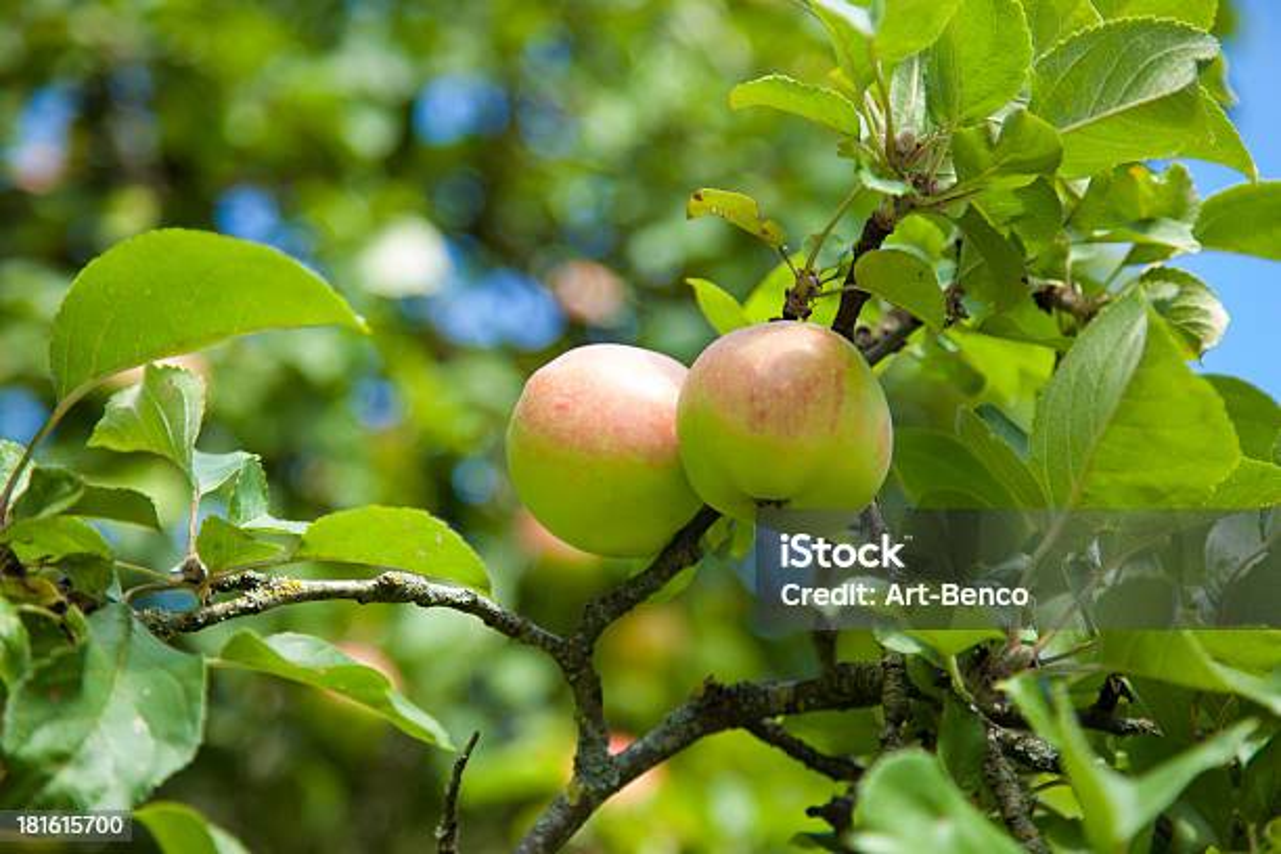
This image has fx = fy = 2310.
Ignore everything else; how wide is the apple at [603, 448]? Spell it out.
Answer:
three inches
depth of the pair of apples at [695, 434]
Spell it out.
Answer:
twenty-nine inches
The pair of apples at [695, 434] length? Spell it out.
Answer:
five inches
